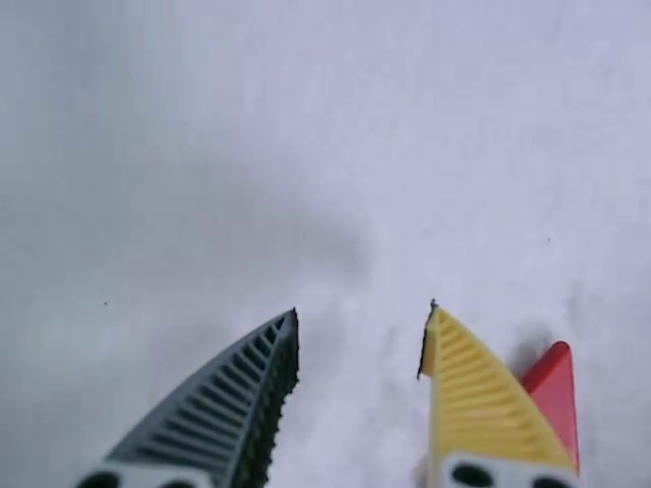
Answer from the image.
Between the surface at column 57, row 343 and the red triangle at column 553, row 390, the distance is sixteen centimetres.
Measured from the camera, the red triangle at column 553, row 390 is fourteen centimetres away.
Seen from the camera, the surface at column 75, row 193 lies at a depth of fifteen centimetres.
The camera is separated from the surface at column 93, row 111 by fifteen centimetres.
The actual distance between the surface at column 295, row 472 and the surface at column 124, row 162 is close to twelve centimetres.
